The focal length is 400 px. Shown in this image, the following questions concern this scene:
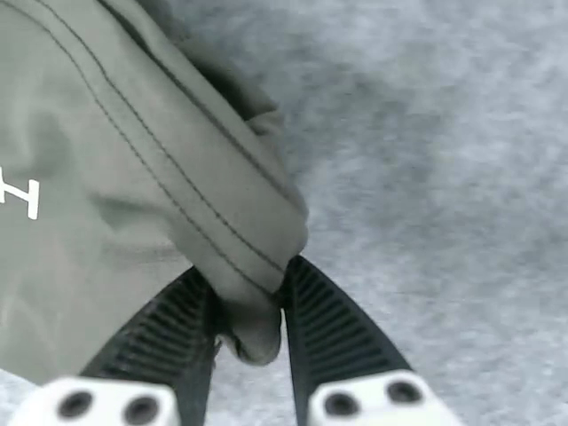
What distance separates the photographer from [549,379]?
17.8cm

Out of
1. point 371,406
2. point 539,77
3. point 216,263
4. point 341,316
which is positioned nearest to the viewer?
point 371,406

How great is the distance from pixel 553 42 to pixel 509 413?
159 mm

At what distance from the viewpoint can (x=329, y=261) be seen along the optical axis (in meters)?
0.167

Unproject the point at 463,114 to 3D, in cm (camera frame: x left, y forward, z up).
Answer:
(-6.7, 14.6, 3.4)

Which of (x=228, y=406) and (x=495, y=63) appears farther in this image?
(x=228, y=406)

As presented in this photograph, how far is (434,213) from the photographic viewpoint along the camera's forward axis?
158 mm

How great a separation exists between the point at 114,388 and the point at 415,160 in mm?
123

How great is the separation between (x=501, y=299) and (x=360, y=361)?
0.111 m

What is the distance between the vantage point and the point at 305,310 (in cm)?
10.3

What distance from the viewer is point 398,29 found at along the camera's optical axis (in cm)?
14.0

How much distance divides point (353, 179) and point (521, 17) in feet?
0.255

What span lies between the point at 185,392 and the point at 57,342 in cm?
11.6

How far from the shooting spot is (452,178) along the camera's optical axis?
15.3 centimetres

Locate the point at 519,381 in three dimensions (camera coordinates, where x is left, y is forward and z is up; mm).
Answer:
(-107, 179, -77)

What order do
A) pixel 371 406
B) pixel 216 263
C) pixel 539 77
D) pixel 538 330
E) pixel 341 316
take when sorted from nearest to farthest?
pixel 371 406
pixel 341 316
pixel 216 263
pixel 539 77
pixel 538 330

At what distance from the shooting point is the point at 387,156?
15.2cm

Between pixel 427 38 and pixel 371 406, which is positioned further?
pixel 427 38

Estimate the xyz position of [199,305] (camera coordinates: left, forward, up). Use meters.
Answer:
(0.021, 0.104, -0.025)

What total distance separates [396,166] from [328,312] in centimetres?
7.4

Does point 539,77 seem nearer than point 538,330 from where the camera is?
Yes

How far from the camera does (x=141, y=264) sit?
0.161 metres

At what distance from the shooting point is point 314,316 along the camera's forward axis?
0.331 feet
